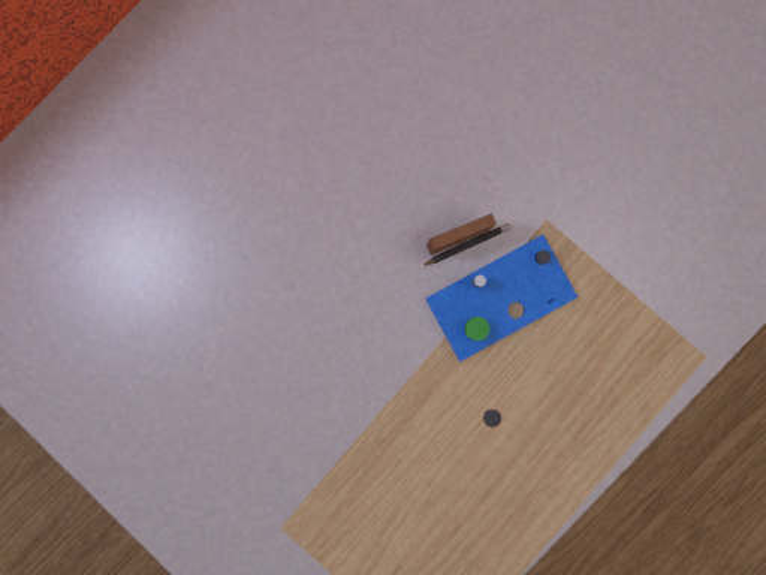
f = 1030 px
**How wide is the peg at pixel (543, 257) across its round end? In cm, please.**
1.6

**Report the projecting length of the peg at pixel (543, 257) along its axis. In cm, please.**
1.7

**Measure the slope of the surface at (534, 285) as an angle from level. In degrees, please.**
0

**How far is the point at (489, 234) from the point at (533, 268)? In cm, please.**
6.4

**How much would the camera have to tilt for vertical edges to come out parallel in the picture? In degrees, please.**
88

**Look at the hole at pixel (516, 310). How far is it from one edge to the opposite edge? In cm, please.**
2.0

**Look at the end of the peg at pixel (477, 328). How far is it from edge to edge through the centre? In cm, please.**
2.7

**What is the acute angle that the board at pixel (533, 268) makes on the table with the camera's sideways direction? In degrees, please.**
29

